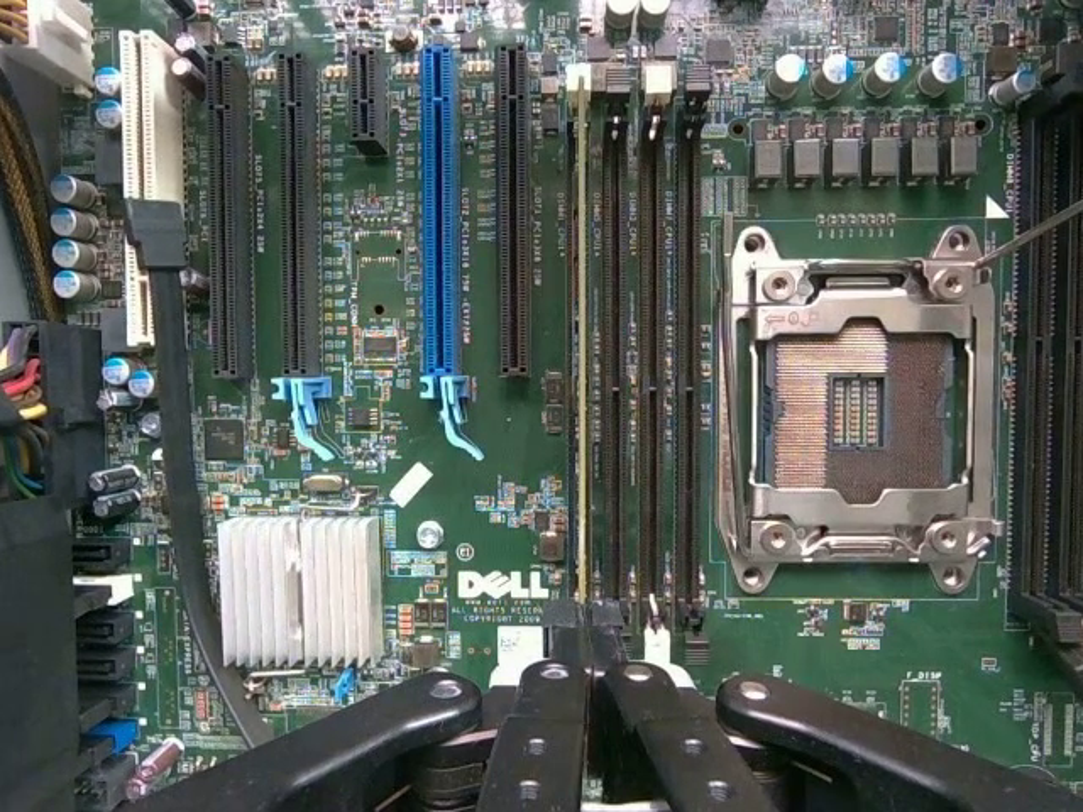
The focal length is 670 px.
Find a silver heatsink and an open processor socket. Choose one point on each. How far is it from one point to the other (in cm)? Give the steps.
Silver heatsink: pixel (300, 589), depth ≈ 19.1 cm
Open processor socket: pixel (863, 408), depth ≈ 18.7 cm
Gap in the image plane ≈ 16.8 cm
Depth gap = 19.1 - 18.7 = 0.4 cm
Total distance = √(gap in the image plane² + depth gap²) = √(16.8² + 0.4²) = 16.8 cm
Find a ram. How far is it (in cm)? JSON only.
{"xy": [582, 340], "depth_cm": 18.6}
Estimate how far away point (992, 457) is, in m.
0.187
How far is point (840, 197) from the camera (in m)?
0.188
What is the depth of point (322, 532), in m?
0.188
